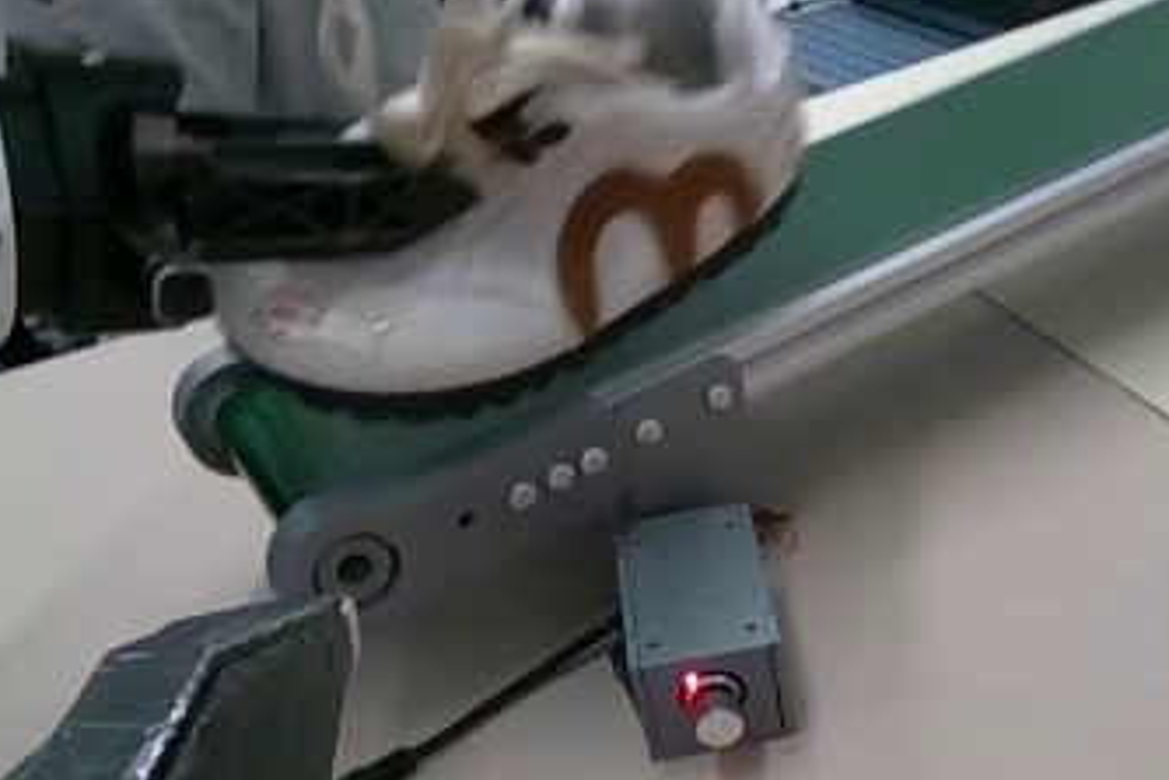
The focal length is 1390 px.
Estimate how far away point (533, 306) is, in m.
0.338
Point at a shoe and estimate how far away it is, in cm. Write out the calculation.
Position in the image: (593, 148)
Edge pixels: (241, 351), (767, 17)
Span in pixels = sqrt((767 - 241)^2 + (351 - 17)^2) = 623 px
True span ≈ 15.3 cm
Depth = focal length * true span / span in pixels = 1390 * 15.3 / 623 = 34.1 cm
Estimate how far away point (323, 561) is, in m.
0.328
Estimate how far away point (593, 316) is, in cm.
34.7
